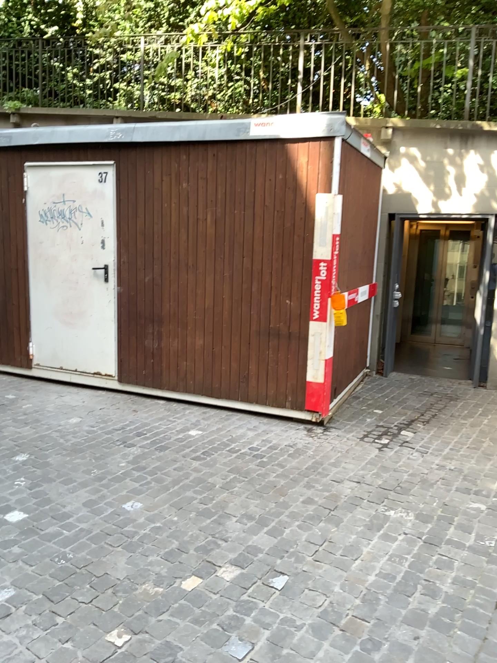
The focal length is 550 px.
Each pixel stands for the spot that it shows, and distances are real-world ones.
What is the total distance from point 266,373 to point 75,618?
2.75m

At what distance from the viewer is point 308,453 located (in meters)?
4.00

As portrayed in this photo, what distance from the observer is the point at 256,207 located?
4535mm

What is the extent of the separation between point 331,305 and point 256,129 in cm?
154

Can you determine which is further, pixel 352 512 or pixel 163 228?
pixel 163 228

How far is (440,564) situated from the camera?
267 cm

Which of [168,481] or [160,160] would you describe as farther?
[160,160]

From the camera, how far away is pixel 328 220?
14.8 feet

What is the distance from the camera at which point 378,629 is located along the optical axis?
2.21 meters

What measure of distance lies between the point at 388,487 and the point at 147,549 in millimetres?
1587

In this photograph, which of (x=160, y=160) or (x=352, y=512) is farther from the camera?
(x=160, y=160)

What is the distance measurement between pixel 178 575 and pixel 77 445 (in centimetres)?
174

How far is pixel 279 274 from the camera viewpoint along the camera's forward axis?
4.53 metres

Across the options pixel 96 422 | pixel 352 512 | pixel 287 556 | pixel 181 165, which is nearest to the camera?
pixel 287 556

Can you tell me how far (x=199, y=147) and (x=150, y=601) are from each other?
11.7 feet

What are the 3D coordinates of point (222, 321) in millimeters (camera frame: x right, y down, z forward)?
(-234, -73, 4797)

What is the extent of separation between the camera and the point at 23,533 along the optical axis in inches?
111

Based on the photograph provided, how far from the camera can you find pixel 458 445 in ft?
13.9

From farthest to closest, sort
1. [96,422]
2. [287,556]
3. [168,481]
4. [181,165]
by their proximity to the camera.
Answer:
1. [181,165]
2. [96,422]
3. [168,481]
4. [287,556]

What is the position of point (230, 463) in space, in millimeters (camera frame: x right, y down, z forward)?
(-131, 916, 3775)

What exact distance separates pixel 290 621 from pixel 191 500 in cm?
113

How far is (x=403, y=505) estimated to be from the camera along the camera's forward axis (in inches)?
129

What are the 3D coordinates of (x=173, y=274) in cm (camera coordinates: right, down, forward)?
(-68, -49, 491)
